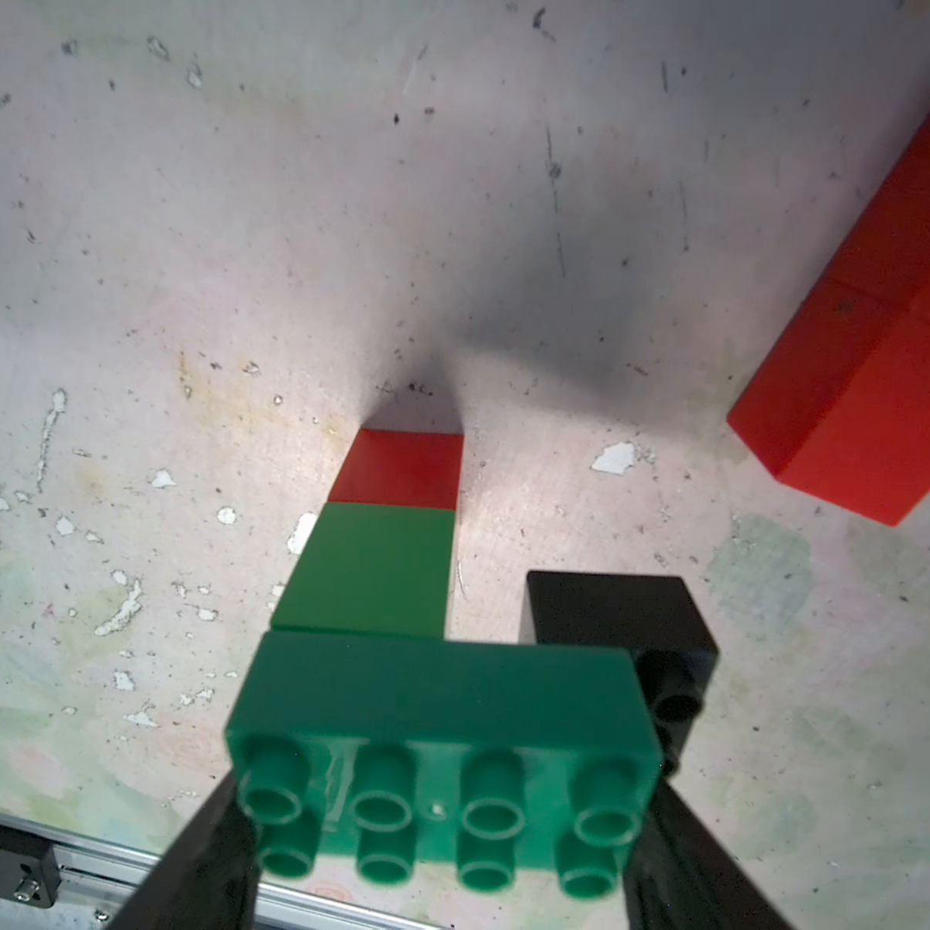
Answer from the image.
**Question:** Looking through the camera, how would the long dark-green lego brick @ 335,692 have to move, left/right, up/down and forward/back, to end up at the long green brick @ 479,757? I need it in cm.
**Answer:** Right by 2.1 cm, down by 0.6 cm, back by 0.5 cm.

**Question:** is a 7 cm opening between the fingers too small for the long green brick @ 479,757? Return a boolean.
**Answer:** False

